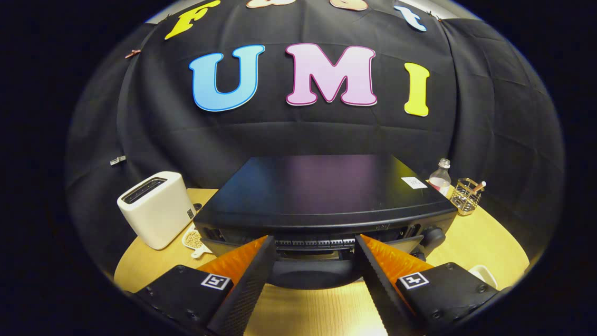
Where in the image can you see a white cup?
(484, 274)

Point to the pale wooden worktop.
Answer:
(310, 312)

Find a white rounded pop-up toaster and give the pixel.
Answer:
[156,208]

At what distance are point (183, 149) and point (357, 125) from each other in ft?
2.522

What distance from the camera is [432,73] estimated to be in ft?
1.757

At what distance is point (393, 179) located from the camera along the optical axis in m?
0.223

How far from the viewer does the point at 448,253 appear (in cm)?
22.4

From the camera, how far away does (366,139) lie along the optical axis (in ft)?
2.218

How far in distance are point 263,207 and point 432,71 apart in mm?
997

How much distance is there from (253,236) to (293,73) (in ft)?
2.093

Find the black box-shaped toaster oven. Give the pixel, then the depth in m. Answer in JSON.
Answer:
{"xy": [323, 194], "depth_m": 0.201}

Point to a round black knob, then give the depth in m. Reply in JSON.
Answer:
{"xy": [433, 235], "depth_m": 0.143}

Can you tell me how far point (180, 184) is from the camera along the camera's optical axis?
37.3 centimetres

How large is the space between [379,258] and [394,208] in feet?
0.280

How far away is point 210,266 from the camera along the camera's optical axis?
0.279 feet

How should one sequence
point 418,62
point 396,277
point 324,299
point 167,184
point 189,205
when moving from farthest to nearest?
point 418,62 → point 189,205 → point 167,184 → point 324,299 → point 396,277

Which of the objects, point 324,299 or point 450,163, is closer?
point 324,299

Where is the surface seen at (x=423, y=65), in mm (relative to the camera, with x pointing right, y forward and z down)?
(581, 523, -584)

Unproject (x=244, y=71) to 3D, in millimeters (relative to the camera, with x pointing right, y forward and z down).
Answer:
(-223, 553, -430)

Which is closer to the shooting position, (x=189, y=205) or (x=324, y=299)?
(x=324, y=299)

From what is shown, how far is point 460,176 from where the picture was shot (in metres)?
0.686

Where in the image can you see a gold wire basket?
(466, 195)

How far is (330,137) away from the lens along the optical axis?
26.46 inches
